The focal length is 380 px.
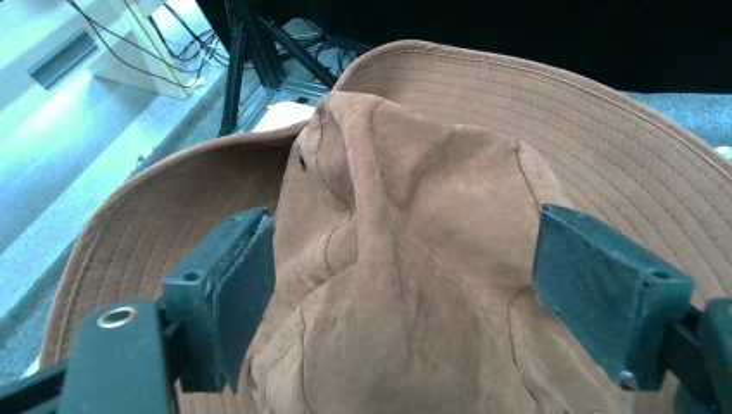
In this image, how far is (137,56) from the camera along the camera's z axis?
4.442 feet

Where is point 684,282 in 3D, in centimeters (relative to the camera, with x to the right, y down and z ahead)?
(5.7, 1.3, 6.6)

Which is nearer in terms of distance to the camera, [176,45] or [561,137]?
[561,137]

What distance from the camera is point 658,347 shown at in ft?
0.230

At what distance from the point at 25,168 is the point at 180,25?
2.676ft

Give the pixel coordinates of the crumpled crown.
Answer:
(406, 259)

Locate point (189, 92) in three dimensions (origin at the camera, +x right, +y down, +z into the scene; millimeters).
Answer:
(-705, -460, 1497)

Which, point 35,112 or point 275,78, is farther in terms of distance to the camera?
point 275,78

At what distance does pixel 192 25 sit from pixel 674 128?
1.671 m

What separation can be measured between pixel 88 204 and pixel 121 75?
1.933ft

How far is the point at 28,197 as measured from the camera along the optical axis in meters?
1.348

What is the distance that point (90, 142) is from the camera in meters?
1.463

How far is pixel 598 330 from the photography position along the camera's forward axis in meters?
0.080

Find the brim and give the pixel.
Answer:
[605, 130]

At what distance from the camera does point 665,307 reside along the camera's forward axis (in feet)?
0.221

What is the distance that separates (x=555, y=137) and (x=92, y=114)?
1.842 m

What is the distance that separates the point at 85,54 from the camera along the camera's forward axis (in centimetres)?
113.5

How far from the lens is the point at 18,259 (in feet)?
3.997

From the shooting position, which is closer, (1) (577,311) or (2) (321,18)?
(1) (577,311)
